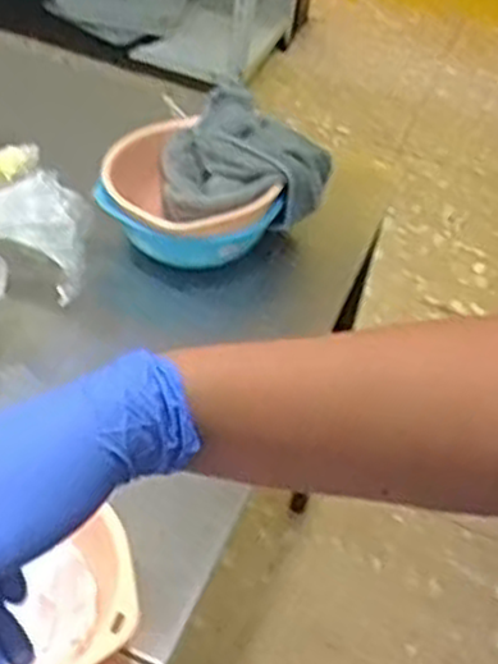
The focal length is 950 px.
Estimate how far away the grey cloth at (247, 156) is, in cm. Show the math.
Edges: (161, 158), (331, 158)
Actual size ≈ 18.0 cm
Size in pixels = 331 − 161 = 170 px
Depth = focal length × actual size / size in pixels = 950 × 18.0 / 170 = 100.6 cm
